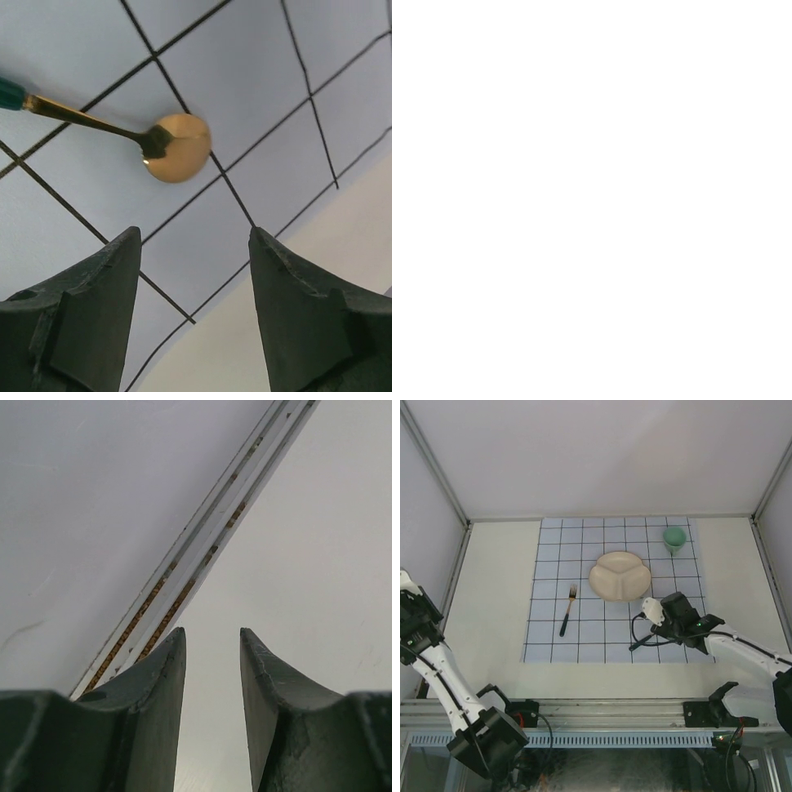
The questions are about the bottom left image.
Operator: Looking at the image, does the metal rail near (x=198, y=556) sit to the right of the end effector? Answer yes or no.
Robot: No
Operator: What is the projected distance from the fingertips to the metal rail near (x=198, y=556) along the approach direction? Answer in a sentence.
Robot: Ignoring sideways offset, the metal rail near (x=198, y=556) is ahead of the fingertips along the gripper's axis by 21.4 cm.
